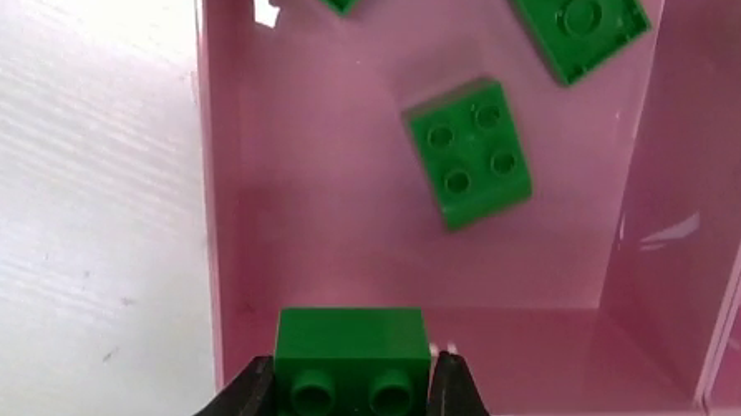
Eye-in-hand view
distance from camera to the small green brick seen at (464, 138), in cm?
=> It's roughly 21.3 cm from the lens.
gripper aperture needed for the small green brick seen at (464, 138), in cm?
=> About 3.1 cm across.
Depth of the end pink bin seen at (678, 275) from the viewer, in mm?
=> I'd estimate 208 mm.
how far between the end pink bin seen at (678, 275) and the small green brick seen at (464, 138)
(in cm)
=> It comes to 8.2 cm.
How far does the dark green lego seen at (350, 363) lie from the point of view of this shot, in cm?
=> Somewhere near 13.2 cm.
